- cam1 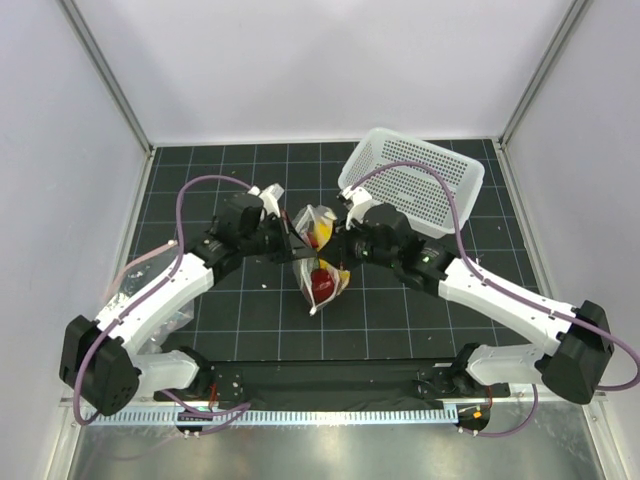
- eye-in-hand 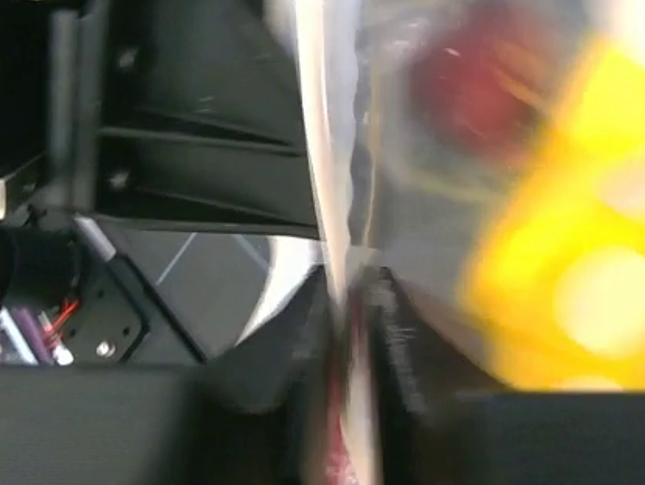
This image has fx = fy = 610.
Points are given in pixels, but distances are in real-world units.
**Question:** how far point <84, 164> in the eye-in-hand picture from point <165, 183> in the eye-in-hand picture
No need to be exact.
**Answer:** 2cm

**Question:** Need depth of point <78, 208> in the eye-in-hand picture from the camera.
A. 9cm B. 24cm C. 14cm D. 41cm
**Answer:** C

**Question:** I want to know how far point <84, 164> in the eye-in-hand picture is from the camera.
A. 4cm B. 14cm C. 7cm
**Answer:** B

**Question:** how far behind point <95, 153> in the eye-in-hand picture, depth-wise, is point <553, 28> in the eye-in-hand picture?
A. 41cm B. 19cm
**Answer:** B

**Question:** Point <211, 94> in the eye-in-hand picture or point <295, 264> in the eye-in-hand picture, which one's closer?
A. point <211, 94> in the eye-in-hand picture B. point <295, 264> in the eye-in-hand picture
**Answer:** A

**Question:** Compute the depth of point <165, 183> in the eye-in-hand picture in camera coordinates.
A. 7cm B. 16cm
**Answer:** B

